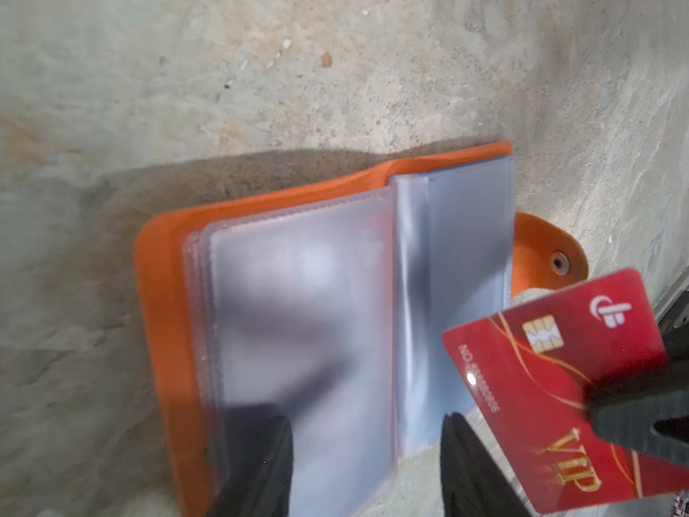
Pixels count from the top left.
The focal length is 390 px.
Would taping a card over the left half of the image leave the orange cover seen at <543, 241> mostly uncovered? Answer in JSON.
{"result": "yes"}

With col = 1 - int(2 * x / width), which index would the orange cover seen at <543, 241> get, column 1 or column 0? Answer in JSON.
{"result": "column 0"}

